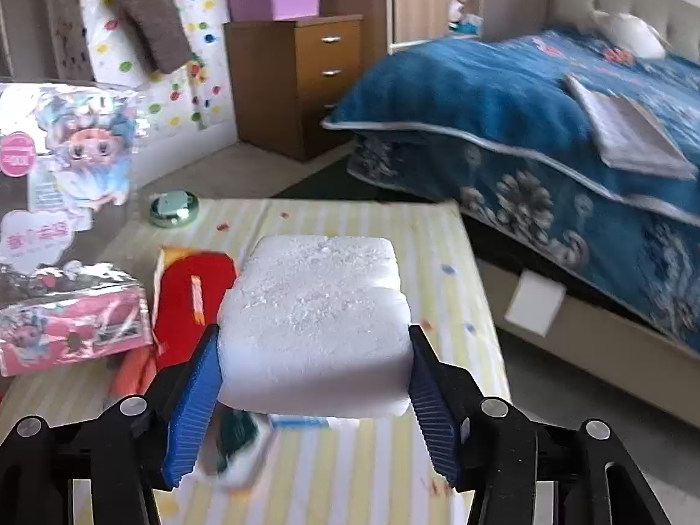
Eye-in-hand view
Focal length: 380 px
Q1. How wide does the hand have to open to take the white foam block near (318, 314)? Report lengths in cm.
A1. Around 6.0 cm across.

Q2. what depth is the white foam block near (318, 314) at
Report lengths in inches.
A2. Depth: 4.7 in.

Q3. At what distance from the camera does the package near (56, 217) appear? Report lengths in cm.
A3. Roughly 14.2 cm from the viewpoint.

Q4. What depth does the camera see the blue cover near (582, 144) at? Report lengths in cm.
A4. The depth is 36.4 cm.

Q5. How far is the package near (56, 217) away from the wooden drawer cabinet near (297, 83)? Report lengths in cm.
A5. Straight line: 131.9 cm.

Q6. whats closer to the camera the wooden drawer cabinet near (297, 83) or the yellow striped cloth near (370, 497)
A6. The yellow striped cloth is nearer.

